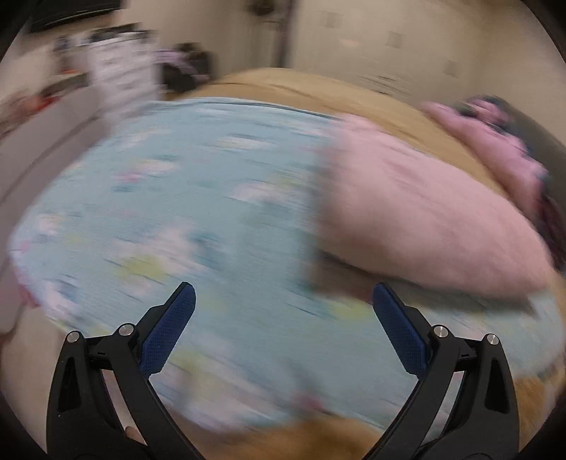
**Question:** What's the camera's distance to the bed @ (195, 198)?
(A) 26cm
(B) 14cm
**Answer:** (A) 26cm

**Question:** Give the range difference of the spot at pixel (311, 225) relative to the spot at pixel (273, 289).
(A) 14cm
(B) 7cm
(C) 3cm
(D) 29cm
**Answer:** (B) 7cm

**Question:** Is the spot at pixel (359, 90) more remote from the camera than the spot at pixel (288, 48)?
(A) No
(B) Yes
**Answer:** (A) No

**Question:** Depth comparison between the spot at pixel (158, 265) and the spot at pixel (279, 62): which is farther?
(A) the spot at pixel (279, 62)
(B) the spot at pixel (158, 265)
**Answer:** (A) the spot at pixel (279, 62)

